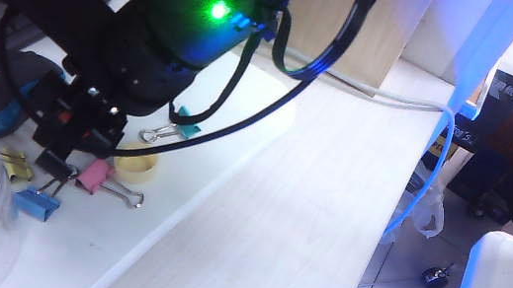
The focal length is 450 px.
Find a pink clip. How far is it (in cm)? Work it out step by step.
Pixel: (92, 178)
Edges: (83, 187), (107, 162)
Apparent size = sqrt((107 - 83)^2 + (187 - 162)^2) = 35 px
True size ≈ 2.6 cm
Distance from the camera = focal length * true size / apparent size = 450 * 2.6 / 35 = 33.4 cm
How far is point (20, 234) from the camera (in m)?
0.298
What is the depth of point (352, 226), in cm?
44.1
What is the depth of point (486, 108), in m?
1.251
